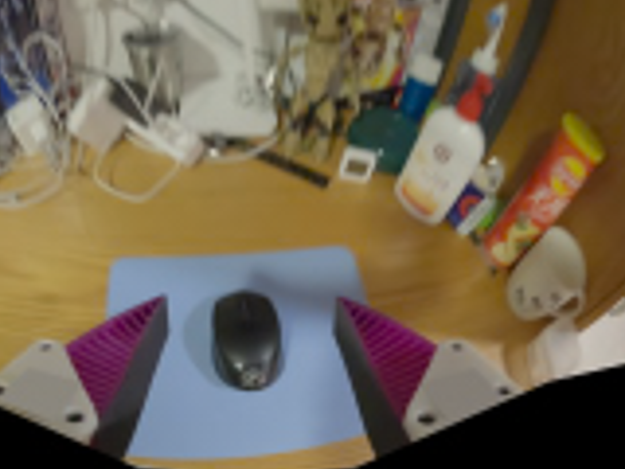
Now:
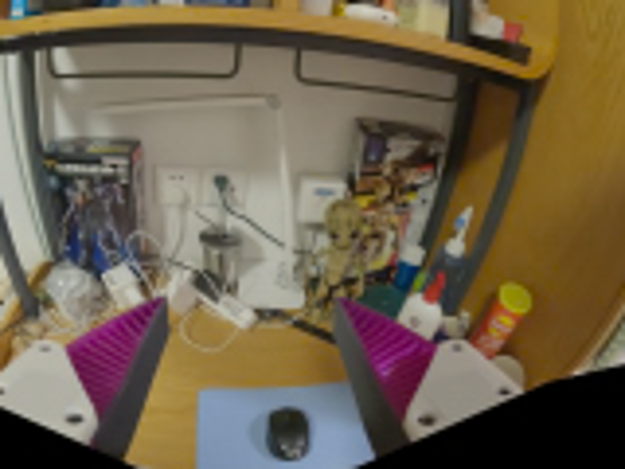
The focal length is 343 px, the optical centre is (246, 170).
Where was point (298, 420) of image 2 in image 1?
[262, 317]
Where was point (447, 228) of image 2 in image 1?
[465, 47]
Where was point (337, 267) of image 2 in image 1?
[320, 72]
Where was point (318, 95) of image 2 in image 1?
out of view
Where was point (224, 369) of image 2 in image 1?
[153, 225]
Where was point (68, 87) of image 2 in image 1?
out of view
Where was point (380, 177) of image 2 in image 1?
out of view
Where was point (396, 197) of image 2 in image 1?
out of view
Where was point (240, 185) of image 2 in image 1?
out of view
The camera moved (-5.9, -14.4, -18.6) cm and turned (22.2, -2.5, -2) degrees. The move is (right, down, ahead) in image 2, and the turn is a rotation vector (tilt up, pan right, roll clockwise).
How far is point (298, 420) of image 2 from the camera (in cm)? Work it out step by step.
Match in image 1: (262, 317)
Lens distortion: too large to triangulate
Depth ≈ 38.8 cm
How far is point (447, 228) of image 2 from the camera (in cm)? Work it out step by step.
Match in image 1: (465, 47)
Lens distortion: too large to triangulate
Depth ≈ 69.3 cm
